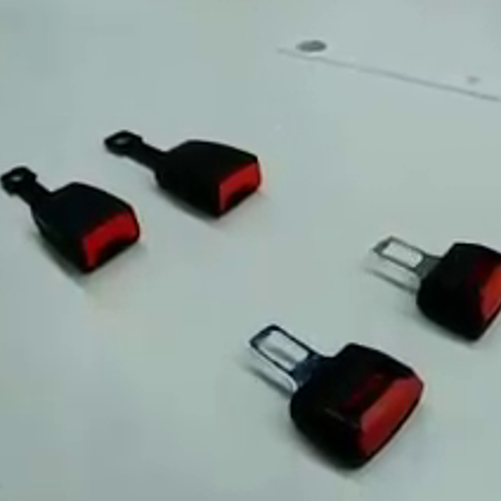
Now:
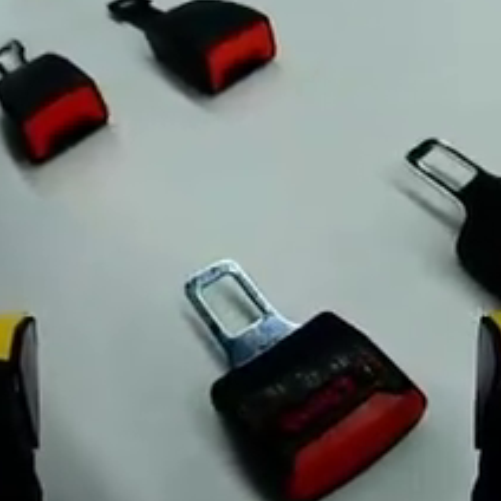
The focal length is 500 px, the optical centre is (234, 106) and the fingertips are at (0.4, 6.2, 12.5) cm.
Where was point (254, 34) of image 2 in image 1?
[248, 170]
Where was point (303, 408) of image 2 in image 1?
[356, 392]
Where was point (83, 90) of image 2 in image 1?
[123, 214]
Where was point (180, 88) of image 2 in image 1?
[189, 211]
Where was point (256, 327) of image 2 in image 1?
[302, 362]
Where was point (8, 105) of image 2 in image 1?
[53, 224]
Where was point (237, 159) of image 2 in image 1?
[251, 261]
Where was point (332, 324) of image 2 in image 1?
[357, 350]
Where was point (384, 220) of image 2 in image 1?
[364, 291]
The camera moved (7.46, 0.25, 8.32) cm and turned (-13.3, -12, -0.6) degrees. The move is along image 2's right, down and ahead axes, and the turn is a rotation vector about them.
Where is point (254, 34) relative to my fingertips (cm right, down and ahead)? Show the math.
Same point in image 1: (248, 170)
Lens distortion: small
With the camera's turn undone = (248, 170) rotated by (13.3, 12, 0.6) degrees = (355, 54)
Shift in x = 355 - 254 = 101 px
Pixels from centre = 355 - 234 = 121 px
Depth = (focal length × move right - pixels from centre × move ahead) / shift = (500 × 7.46 - 121 × 8.32) / 101 = (3730 - 1006.72) / 101 = 2723.28 / 101 = 27.0 cm
Right of the camera = (x - centre x) × depth / focal length = (254 - 234) × 27.0 / 500 = 1.1 cm
Down from the camera = (y - centre y) × depth / focal length = (34 - 106) × 27.0 / 500 = -3.9 cm
Offset = (right, down, depth) - fingertips = (1.1, -3.9, 27.0) - (0.4, 6.2, 12.5) = (0.7, -10.1, 14.5) cm
Between the fingers? no
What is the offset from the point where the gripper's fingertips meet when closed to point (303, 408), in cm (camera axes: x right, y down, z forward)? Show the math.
Same point in image 1: (356, 392)
Lens distortion: too large to triangulate
Depth ≈ 11.3 cm
Right of the camera ≈ 1.8 cm
Down from the camera ≈ 8.0 cm
Offset = (right, down, depth) - fingertips = (1.8, 8.0, 11.3) - (0.4, 6.2, 12.5) = (1.4, 1.8, -1.2) cm
Between the fingers? maybe
